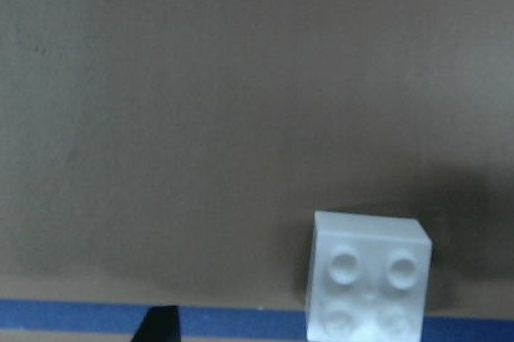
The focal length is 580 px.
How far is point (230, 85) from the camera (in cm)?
17.0
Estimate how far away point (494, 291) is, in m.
0.179
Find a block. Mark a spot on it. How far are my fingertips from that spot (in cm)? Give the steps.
Where the fingertips would meet: pixel (359, 313), depth: about 16.0 cm
Block: pixel (371, 260), depth: about 15.5 cm
Ahead = object depth - fingertip depth = 15.5 - 16.0 = -0.5 cm
Right of the fingertips: about 0.3 cm
Down from the fingertips: about -1.6 cm
Distance = sqrt(ahead^2 + right^2 + down^2) = sqrt((-0.5)^2 + 0.3^2 + (-1.6)^2) = 1.7 cm
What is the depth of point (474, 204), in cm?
17.5
